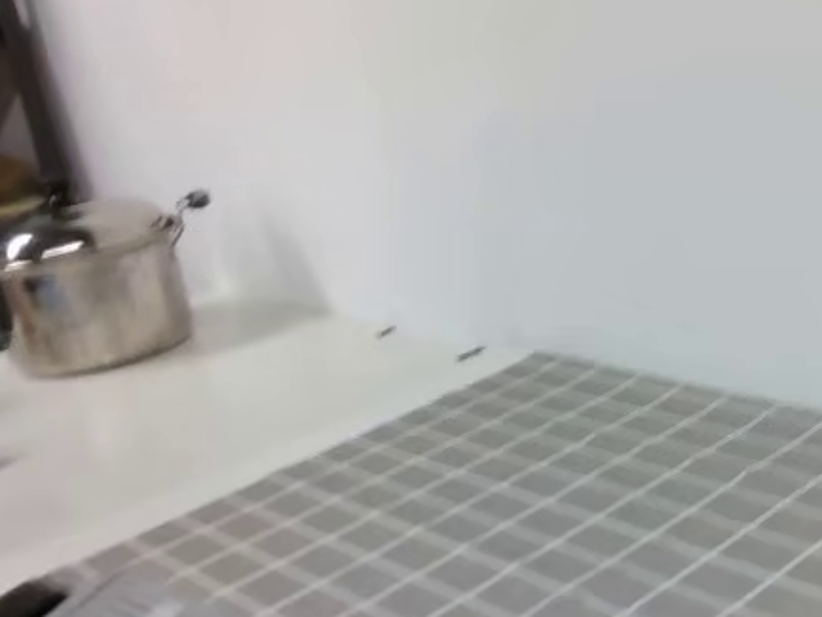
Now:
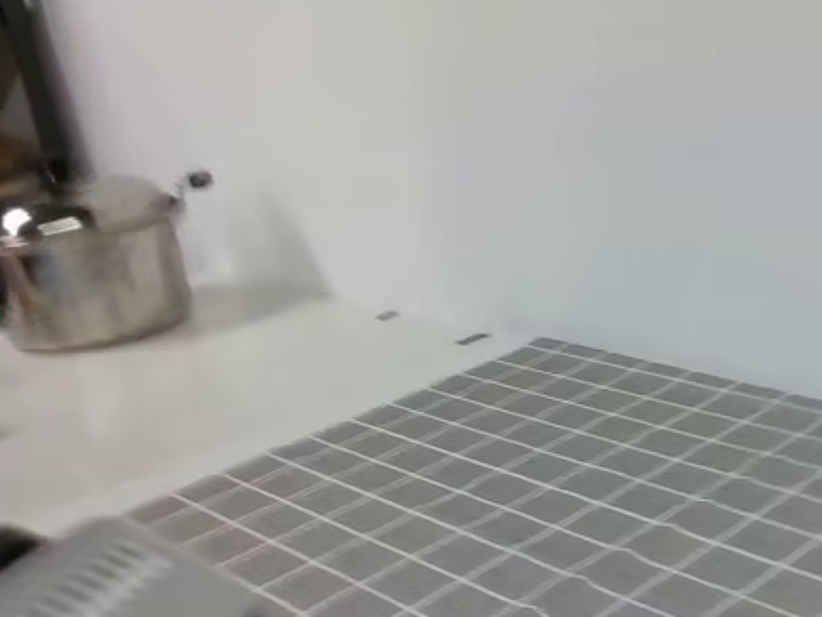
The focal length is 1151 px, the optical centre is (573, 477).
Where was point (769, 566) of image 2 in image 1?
[764, 576]
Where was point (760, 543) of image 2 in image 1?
[756, 553]
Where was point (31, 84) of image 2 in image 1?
[30, 105]
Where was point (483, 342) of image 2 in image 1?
[482, 356]
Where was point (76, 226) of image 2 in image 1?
[77, 249]
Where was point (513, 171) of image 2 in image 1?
[506, 187]
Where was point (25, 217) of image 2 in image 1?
[26, 240]
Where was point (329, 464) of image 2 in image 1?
[333, 483]
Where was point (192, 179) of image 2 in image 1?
[190, 198]
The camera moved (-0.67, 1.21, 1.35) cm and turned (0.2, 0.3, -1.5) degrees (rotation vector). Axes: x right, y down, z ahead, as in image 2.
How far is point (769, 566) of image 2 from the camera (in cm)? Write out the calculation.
Same point in image 1: (764, 576)
Lens distortion: small
Corrected for the turn = (764, 576) rotated by (-0.2, -0.3, 1.5) degrees = (755, 585)
Shift in y = 585 − 566 = 19 px
Pixels from centre = 585 − 477 = 108 px
Depth = (focal length × move down − pixels from centre × move ahead) ÷ shift = (1151 × 1.21 − 108 × 1.35) ÷ 19 = (1392.71 − 145.8) ÷ 19 = 1246.91 ÷ 19 = 65.6 cm
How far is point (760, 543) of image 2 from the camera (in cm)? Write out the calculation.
Same point in image 1: (756, 553)
Lens distortion: small
Corrected for the turn = (756, 553) rotated by (-0.2, -0.3, 1.5) degrees = (748, 562)
Shift in y = 562 − 543 = 19 px
Pixels from centre = 562 − 477 = 85 px
Depth = (focal length × move down − pixels from centre × move ahead) ÷ shift = (1151 × 1.21 − 85 × 1.35) ÷ 19 = (1392.71 − 114.75) ÷ 19 = 1277.96 ÷ 19 = 67.3 cm
